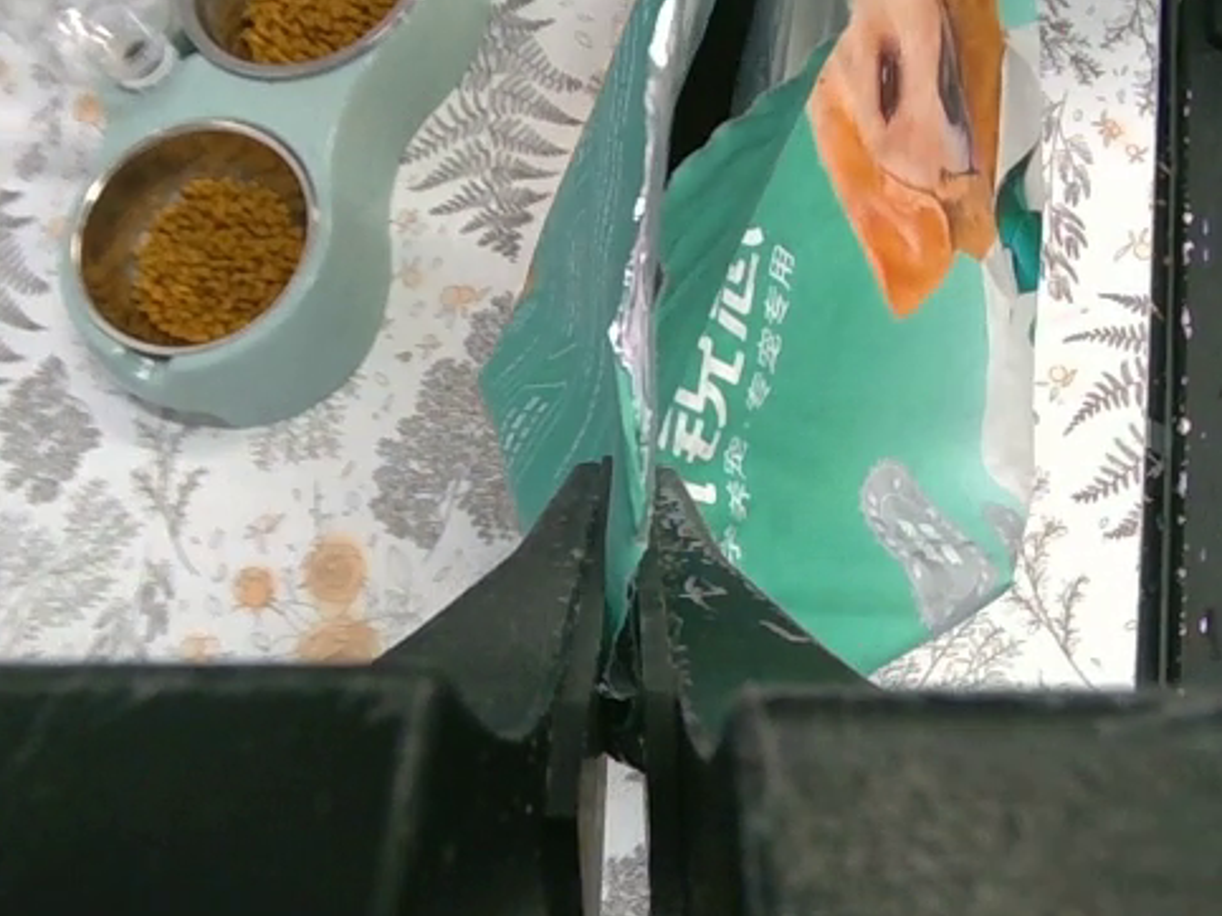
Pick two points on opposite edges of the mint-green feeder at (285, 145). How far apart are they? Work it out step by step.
Real size ≈ 13.4 cm
Opposite edges: (135, 92), (393, 183)
Apparent size = √((393 − 135)² + (183 − 92)²) = 274 px
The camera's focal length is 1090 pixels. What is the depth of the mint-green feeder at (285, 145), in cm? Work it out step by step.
Distance = focal length × real size / apparent size = 1090 × 13.4 / 274 = 53.3 cm
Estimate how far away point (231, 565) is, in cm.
50.6
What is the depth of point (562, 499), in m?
0.130
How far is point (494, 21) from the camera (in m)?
0.588
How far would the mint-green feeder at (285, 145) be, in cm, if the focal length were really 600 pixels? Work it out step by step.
Distance = focal length × real size / apparent size = 600 × 13.4 / 274 = 29.3 cm
